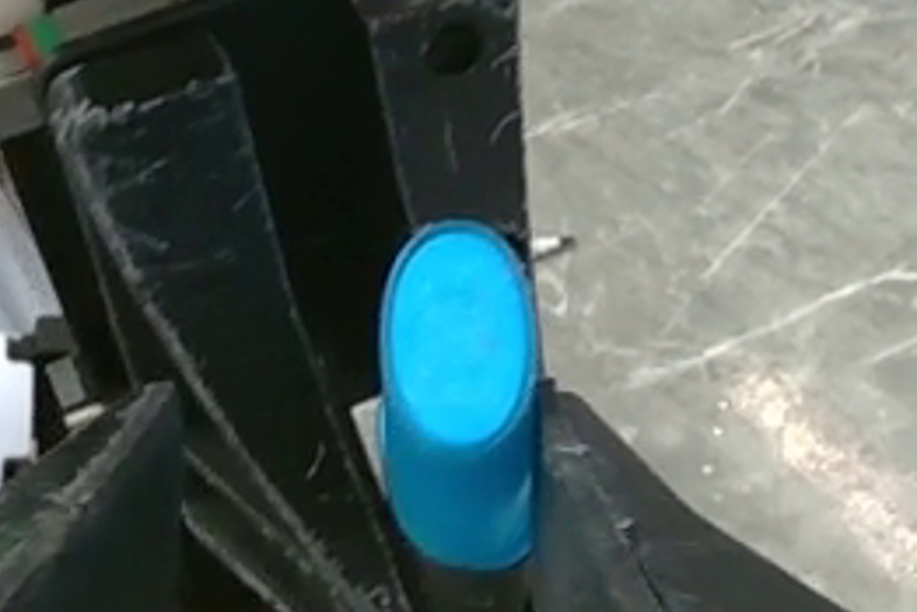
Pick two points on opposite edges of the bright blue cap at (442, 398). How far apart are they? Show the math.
Real size ≈ 1.5 cm
Edge pixels: (383, 398), (537, 398)
Apparent size = 537 - 383 = 154 px
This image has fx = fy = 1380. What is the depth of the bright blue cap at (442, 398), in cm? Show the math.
Distance from the camera = focal length × real size / apparent size = 1380 × 1.5 / 154 = 13.4 cm
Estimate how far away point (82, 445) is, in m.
0.122
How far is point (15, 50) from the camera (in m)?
0.175
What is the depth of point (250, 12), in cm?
17.4
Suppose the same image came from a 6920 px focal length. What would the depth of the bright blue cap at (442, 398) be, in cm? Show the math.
Distance from the camera = focal length × real size / apparent size = 6920 × 1.5 / 154 = 67.4 cm
